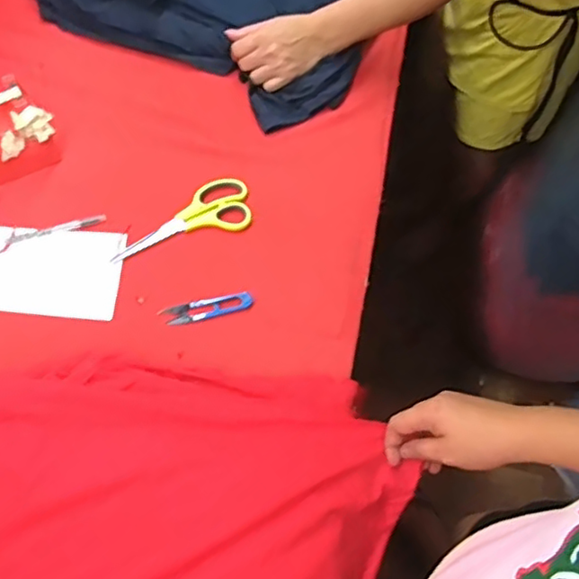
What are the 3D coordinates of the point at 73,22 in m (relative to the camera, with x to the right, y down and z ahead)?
(-0.297, -0.366, 0.870)

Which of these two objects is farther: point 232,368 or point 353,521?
point 232,368

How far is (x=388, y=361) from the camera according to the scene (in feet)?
5.487

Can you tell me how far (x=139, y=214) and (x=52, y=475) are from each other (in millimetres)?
333

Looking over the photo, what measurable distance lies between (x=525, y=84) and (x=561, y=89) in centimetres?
7.6

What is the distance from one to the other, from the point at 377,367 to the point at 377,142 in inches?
36.94

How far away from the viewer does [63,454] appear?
57.9 cm

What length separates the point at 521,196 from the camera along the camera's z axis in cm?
132.3

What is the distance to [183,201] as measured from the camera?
0.774 meters

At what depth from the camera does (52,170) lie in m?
0.780

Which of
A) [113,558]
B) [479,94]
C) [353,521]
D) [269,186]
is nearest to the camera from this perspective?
[113,558]

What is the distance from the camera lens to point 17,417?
591mm

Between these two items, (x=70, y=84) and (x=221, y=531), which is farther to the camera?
(x=70, y=84)

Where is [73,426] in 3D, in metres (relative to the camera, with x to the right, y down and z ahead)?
(-0.211, 0.134, 0.592)

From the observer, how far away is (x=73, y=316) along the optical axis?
69.4 centimetres

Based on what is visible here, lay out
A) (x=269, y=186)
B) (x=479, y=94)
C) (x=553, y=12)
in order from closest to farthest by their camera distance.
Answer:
(x=269, y=186), (x=553, y=12), (x=479, y=94)

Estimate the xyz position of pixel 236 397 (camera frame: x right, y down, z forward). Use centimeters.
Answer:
(-5.7, 11.6, 64.8)

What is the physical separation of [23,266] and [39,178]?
125 millimetres

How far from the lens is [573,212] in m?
1.019

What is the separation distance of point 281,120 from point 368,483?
0.482m

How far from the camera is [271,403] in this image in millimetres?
653

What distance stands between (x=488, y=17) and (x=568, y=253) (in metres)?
0.416

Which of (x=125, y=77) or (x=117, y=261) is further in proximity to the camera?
(x=125, y=77)
